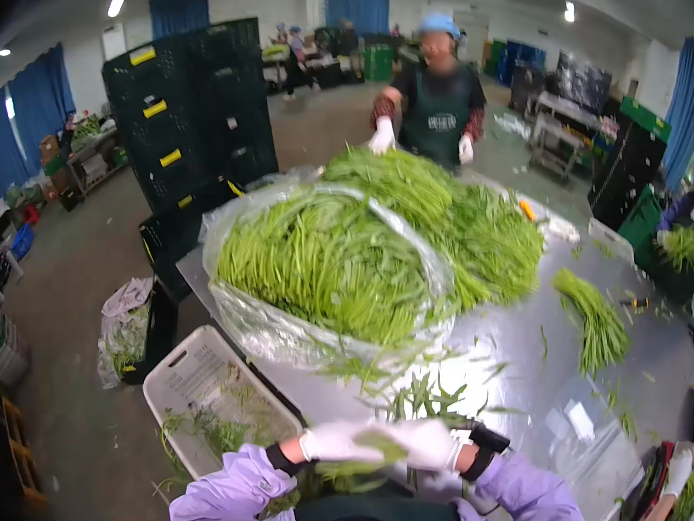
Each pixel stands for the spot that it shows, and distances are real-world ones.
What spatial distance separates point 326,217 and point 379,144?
52.7cm

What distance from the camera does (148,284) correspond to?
4.973 feet

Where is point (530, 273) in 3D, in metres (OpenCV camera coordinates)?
(0.589, 0.041, 0.770)

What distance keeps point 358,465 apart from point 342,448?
49mm

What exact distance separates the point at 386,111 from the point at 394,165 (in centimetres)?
35.9

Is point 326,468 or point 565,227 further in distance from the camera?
point 565,227

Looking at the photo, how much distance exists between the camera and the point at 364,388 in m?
0.64

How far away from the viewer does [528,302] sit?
2.481 ft

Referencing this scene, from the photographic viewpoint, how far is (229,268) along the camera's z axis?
0.68 meters

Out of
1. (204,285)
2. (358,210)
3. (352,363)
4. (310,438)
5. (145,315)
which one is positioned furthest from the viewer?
(145,315)

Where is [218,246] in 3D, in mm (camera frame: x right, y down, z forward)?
(-349, -37, 711)

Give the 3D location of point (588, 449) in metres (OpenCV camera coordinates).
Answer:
(0.651, 0.529, 0.419)

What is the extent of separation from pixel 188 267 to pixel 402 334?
0.77 m

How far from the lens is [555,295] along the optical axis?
0.76 metres

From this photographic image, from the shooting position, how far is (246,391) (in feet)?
3.60

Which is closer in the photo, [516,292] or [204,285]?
[516,292]

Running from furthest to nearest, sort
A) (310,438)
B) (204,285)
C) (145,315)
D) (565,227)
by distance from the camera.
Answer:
(145,315), (565,227), (204,285), (310,438)

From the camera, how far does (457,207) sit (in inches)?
35.53

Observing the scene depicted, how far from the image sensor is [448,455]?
0.32 metres

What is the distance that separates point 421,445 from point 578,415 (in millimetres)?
563

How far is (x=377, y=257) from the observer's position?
2.281ft

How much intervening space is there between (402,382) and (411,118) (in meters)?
1.28
